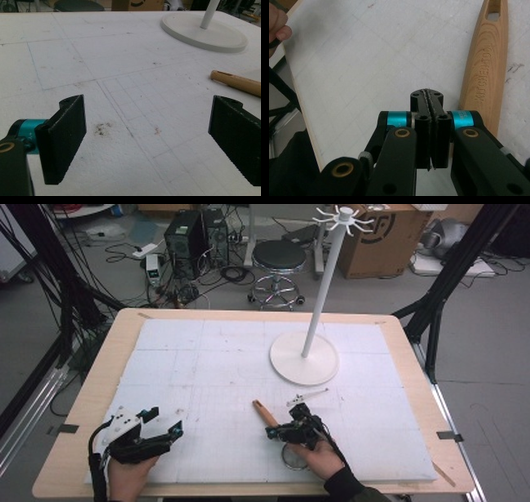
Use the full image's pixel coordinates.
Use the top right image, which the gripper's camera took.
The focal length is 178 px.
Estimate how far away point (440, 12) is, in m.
0.16
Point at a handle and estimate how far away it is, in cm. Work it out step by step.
Location: (489, 61)
Edges: (467, 63), (505, 69)
Size in pixels = √((505 − 467)² + (69 − 63)²) = 38 px
Real size ≈ 2.2 cm
Depth = focal length × real size ÷ size in pixels = 178 × 2.2 ÷ 38 = 10.3 cm
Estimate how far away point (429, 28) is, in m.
0.16
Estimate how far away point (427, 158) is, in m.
0.08
